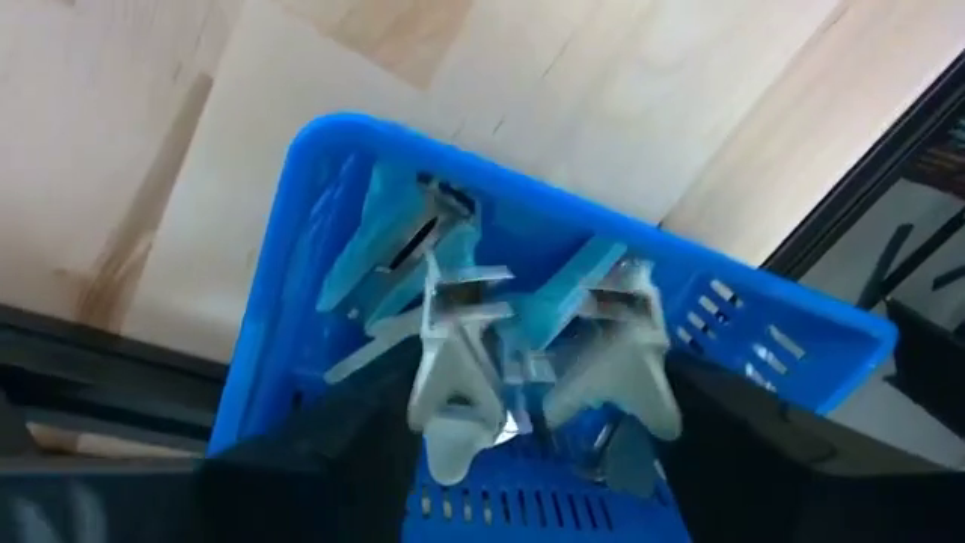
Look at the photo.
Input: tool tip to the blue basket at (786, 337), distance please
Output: 0.089 meters.
